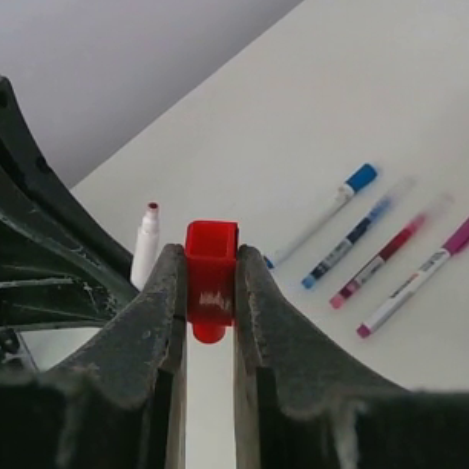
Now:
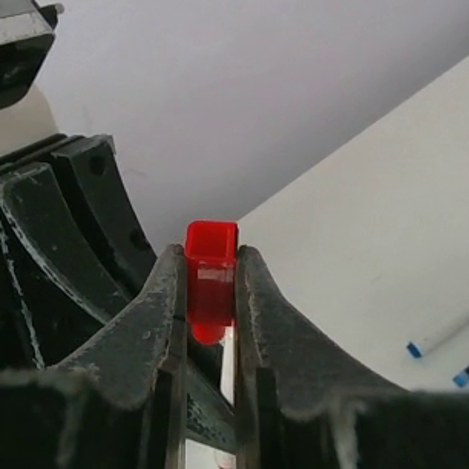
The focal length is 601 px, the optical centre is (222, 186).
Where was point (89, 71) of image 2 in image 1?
out of view
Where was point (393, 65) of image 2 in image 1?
[239, 9]
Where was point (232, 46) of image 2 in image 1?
out of view
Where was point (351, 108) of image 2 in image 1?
[202, 52]
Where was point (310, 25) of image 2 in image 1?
out of view
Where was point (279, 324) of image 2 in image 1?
on the gripper
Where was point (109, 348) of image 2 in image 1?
on the gripper
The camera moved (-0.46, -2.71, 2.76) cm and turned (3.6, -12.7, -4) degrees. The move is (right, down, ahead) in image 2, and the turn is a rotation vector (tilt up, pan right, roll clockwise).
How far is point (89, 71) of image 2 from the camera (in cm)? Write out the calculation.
In image 1: out of view, so can't triangulate
Depth by eye ≈ 75.6 cm
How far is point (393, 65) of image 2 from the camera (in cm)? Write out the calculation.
In image 1: (239, 9)
Lens distortion: small
Corrected for the turn = (239, 9) rotated by (-3.6, 12.7, 4) degrees = (385, 51)
Parallax in y = 51 − 65 = -14 px
Pixels from centre = 51 − 186 = -135 px
Depth = (focal length × move down − pixels from centre × move ahead) ÷ parallax = (601 × (-2.71) − (-135) × 2.76) ÷ (-14) = (-1628.71 − (-372.6)) ÷ (-14) = -1256.11 ÷ (-14) = 89.7 cm
